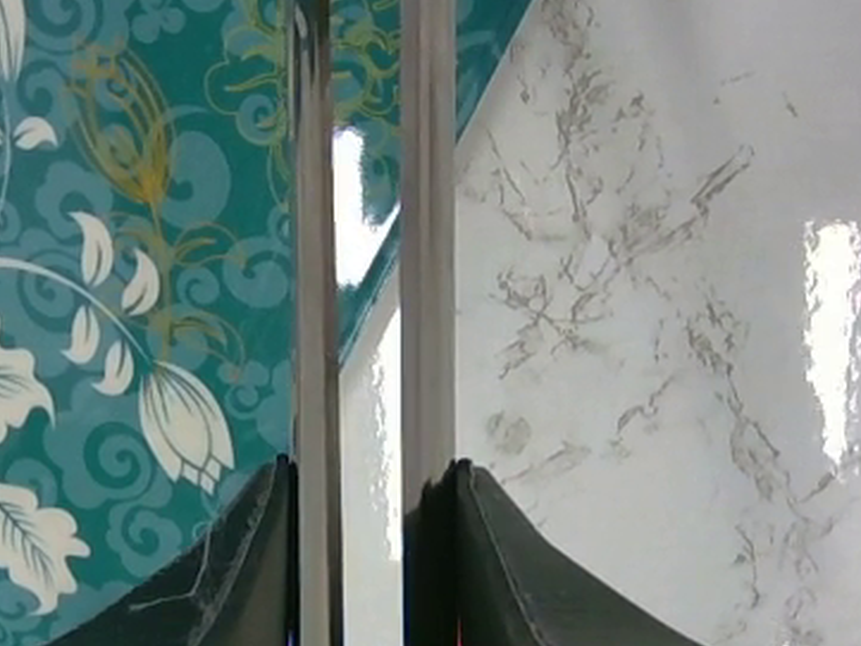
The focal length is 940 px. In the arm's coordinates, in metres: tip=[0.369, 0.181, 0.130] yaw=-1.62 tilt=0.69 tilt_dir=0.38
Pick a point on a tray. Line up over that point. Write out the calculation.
Tray: at (5, 134)
Where the gripper would land: (517, 334)
Error right in the picture ≈ -0.160 m
Error up in the picture ≈ 0.055 m
Picture right, in the arm's axes = (cos(yaw), sin(yaw)) = (cos(-1.62), sin(-1.62)) = (-0.049, -0.999)
Picture up, in the arm's axes = (-sin(yaw), cos(yaw)) = (0.999, -0.049)
Move = error right × picture right + error up × picture up = -0.160 × (-0.049, -0.999) + 0.055 × (0.999, -0.049) = (0.063, 0.157) m
Goal = tip + move = (0.369, 0.181) + (0.063, 0.157) = (0.432, 0.338) m
Distance to move = √(0.063² + 0.157²) = 0.169 m
Lined up before moving (within 0.02 m)? 0.169 ≥ 0.02, so no
